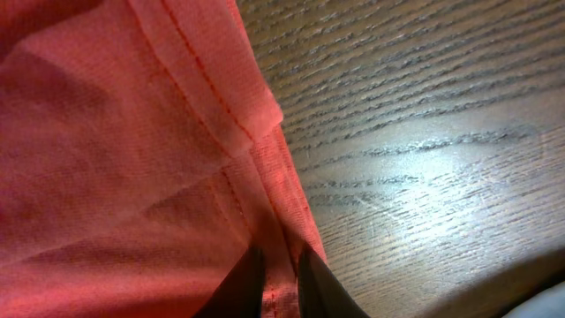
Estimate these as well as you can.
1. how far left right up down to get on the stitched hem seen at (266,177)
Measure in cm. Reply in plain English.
Depth aside, aligning with the stitched hem seen at (266,177) needs a move of 0.4 cm left and 3.1 cm up.
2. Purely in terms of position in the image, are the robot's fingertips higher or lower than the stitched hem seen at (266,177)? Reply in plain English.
In the image, the robot's fingertips appear lower than the stitched hem seen at (266,177).
